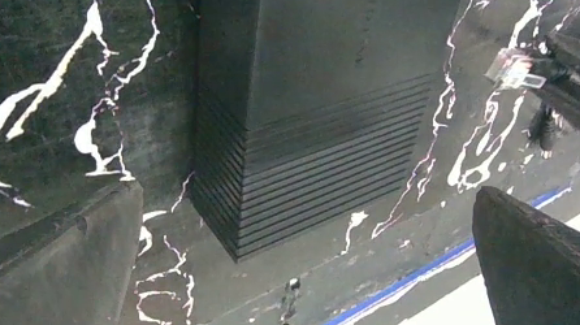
**How far would my fingertips travel in a straight line to get to the switch? Tell me briefly.**
Distance is 2.0 inches.

